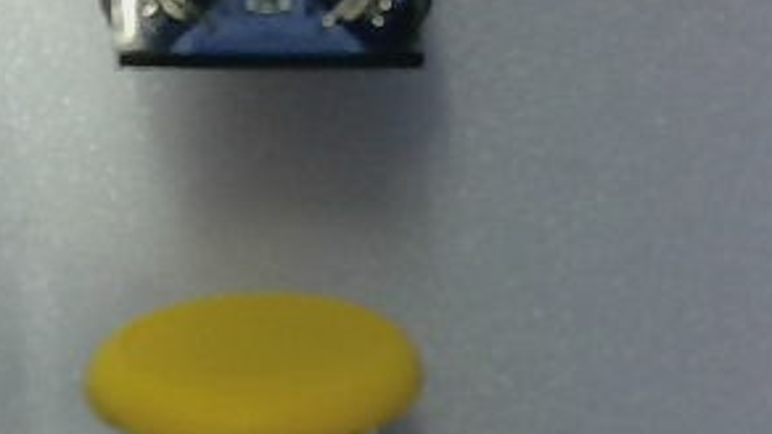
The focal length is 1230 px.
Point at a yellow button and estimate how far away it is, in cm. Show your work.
Position in the image: (223, 371)
Endpoints: (88, 374), (419, 374)
Span in the image = 419 - 88 = 331 px
True span ≈ 3.9 cm
Distance from the camera = focal length · true span / span in the image = 1230 · 3.9 / 331 = 14.5 cm
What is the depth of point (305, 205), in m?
0.161
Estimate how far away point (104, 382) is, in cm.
14.1
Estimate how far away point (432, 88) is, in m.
0.159
